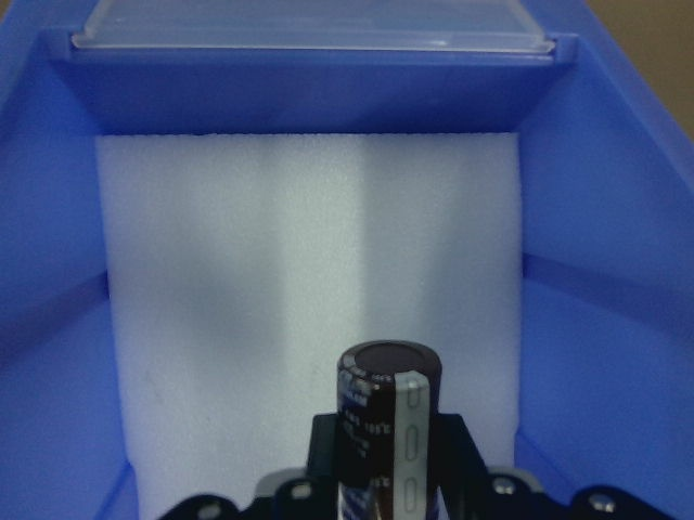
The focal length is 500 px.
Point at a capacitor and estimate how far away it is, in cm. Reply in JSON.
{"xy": [388, 379], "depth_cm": 13.2}
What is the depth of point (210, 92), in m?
0.180
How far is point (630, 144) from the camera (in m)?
0.161
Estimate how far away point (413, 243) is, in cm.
22.6
